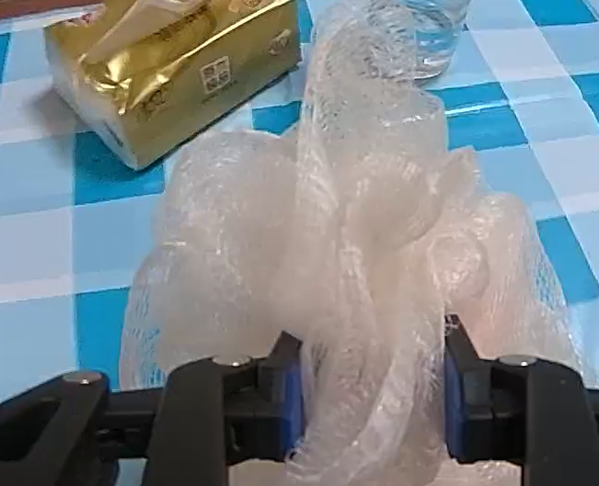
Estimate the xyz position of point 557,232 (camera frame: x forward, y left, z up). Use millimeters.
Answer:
(369, -145, 4)

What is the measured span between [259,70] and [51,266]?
0.170m

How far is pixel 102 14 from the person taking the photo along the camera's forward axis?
1.205 feet

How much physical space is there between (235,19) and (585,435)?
1.130 feet

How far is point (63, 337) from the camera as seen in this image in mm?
329

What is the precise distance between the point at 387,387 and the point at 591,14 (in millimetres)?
472

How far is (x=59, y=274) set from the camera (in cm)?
34.9

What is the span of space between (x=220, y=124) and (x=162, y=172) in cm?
4.8

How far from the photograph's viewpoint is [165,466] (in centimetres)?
7.6

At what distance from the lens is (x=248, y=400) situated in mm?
104

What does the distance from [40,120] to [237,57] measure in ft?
0.440

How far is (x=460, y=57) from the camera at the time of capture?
44.9cm

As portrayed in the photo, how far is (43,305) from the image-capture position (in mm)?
338

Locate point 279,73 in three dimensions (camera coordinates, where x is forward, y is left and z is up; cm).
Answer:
(42.2, 1.4, 10.6)

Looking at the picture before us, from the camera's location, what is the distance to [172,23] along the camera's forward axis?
1.214 feet

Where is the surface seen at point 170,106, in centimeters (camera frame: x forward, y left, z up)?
(37.2, 7.2, 7.5)

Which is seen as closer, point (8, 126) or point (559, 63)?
point (8, 126)

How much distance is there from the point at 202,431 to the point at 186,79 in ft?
1.025

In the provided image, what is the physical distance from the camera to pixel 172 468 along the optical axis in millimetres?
75
